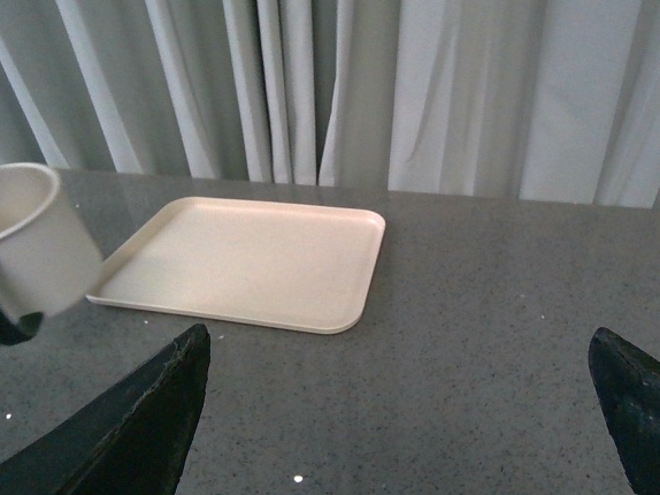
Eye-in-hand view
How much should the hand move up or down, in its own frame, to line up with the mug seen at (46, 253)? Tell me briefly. It's 4.6 in down.
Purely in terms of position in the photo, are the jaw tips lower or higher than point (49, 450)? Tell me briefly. In the photo, the jaw tips appear higher than point (49, 450).
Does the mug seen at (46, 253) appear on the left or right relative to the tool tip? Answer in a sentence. Relative to the end effector, the mug seen at (46, 253) falls on the left.
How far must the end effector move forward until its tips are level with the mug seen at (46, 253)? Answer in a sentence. For the fingertips to be even with the mug seen at (46, 253), the arm must advance 8.7 in.
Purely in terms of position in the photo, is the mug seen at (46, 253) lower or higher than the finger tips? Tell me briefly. In the photo, the mug seen at (46, 253) appears higher than the finger tips.
